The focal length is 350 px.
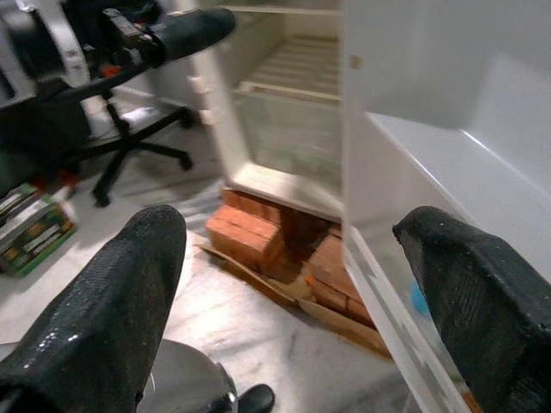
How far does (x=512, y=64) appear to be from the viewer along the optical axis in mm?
276

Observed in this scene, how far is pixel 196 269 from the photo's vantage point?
1.03m

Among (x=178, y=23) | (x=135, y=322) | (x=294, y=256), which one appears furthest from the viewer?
(x=294, y=256)

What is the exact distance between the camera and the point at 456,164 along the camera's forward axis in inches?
12.72

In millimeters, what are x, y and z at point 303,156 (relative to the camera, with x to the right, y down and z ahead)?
(68, -114, 852)

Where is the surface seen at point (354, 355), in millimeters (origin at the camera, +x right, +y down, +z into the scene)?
(183, 357, 808)

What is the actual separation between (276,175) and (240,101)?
0.677 ft

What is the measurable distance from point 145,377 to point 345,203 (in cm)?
48.9

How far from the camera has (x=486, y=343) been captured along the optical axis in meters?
0.07

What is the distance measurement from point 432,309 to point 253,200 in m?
0.85

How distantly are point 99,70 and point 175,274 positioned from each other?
0.21m

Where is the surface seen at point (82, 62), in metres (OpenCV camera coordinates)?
(-0.123, -0.089, 0.220)

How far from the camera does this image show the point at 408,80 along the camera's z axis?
37.4 cm

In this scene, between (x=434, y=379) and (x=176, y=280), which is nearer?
(x=176, y=280)

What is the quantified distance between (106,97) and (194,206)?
0.51 m

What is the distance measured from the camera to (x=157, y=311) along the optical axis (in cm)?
8.0

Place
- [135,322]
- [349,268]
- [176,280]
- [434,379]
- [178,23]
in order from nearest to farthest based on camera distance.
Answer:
[135,322] < [176,280] < [178,23] < [434,379] < [349,268]

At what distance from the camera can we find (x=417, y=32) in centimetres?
34.1

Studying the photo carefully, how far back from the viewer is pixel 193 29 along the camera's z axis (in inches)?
9.33

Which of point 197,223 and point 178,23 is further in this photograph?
point 197,223

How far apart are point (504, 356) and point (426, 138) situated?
12.87 inches

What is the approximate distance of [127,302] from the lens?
64 millimetres

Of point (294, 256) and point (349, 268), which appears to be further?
point (294, 256)
